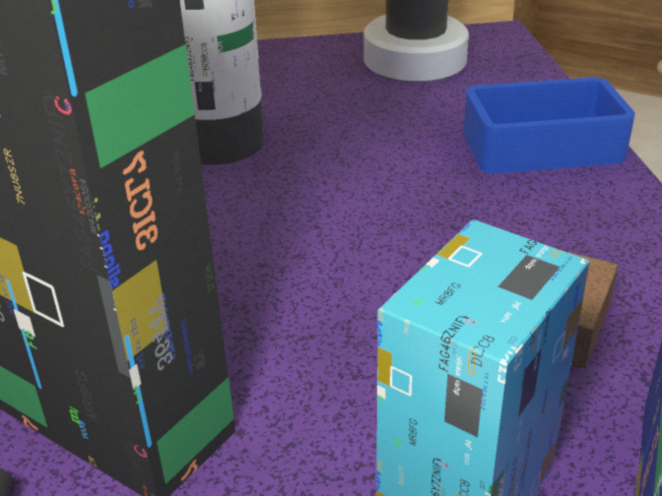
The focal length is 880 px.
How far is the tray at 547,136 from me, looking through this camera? 66.7 cm
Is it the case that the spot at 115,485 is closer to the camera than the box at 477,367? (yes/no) no
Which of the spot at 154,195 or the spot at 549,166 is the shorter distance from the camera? the spot at 154,195
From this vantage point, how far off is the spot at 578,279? 36.2 cm
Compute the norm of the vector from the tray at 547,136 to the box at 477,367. 38.0 cm
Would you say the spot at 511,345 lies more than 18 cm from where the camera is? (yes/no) yes
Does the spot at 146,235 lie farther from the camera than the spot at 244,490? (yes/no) no
